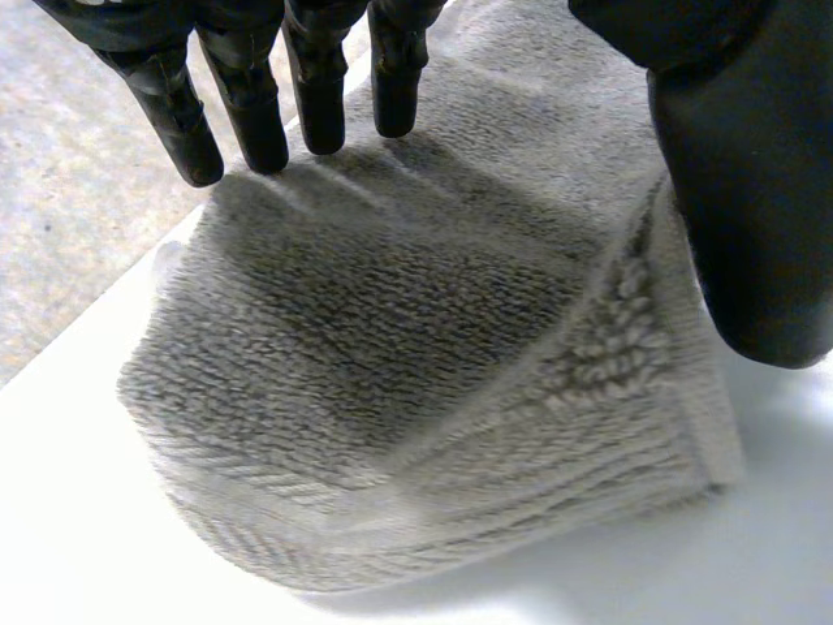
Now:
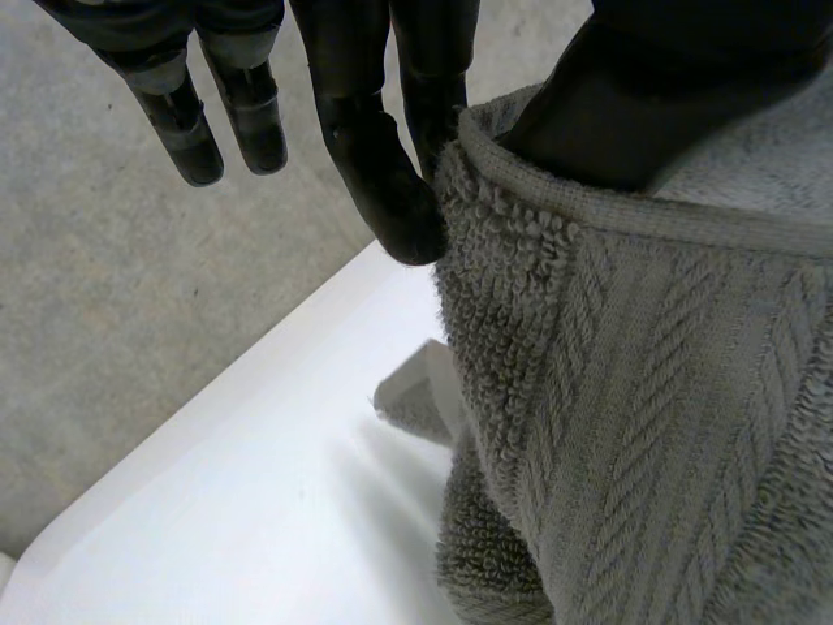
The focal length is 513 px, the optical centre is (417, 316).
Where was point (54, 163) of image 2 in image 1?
out of view
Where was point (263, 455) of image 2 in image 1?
[79, 378]
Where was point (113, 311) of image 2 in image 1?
out of view
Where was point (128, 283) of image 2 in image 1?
out of view
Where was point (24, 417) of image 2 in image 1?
out of view
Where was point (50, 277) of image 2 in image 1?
out of view
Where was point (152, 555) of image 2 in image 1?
out of view
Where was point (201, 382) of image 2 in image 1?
[68, 318]
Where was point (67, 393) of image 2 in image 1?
out of view
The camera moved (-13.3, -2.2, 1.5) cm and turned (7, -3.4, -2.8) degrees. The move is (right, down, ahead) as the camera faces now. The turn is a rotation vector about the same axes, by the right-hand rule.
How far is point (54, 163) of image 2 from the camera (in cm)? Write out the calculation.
In image 1: out of view, so can't triangulate
Estimated depth ≈ 55.8 cm
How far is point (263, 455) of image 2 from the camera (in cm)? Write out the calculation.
In image 1: (79, 378)
Lens distortion: small
With the camera's turn undone = (79, 378) rotated by (-7, 3.4, 2.8) degrees = (111, 424)
Parallax in x = 111 - 263 = -152 px
Pixels from centre = 111 - 417 = -306 px
Depth = (focal length × move right - pixels from centre × move ahead) / parallax = (513 × (-13.3) - (-306) × 1.5) / (-152) = (-6822.9 - (-459)) / (-152) = -6363.9 / (-152) = 41.9 cm
